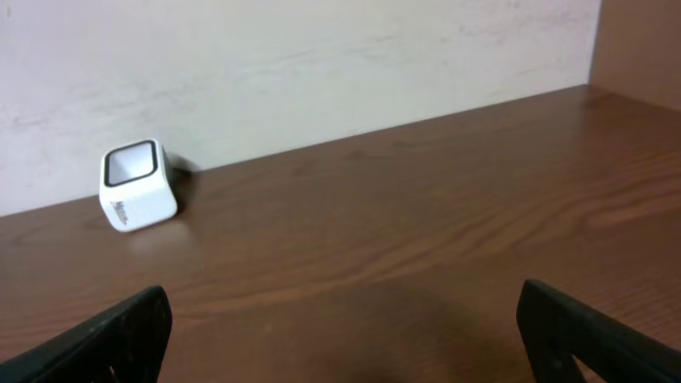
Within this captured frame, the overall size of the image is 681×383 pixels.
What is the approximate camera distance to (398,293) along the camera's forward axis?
0.293m

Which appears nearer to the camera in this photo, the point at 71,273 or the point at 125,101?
the point at 71,273

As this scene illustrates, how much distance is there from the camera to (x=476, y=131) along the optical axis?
52.3cm

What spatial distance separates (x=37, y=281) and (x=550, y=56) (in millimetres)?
799

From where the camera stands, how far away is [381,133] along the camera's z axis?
1.898 feet

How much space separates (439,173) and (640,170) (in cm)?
20.9

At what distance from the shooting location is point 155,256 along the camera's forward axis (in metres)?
0.405

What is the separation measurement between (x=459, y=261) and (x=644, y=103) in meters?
0.436

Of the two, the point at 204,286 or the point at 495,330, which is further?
the point at 204,286

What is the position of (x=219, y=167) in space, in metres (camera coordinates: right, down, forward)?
(-0.201, -0.038, 0.589)

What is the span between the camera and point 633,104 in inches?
19.88

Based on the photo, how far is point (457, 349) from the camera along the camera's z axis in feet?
0.792

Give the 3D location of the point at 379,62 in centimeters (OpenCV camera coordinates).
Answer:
(6.5, -19.8, 53.5)

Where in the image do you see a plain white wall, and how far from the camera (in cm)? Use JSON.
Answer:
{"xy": [318, 53], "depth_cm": 51.7}

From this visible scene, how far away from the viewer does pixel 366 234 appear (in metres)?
0.368

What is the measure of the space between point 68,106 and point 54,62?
0.210 ft

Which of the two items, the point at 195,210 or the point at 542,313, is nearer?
the point at 542,313

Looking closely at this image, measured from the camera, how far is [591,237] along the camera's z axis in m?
0.304
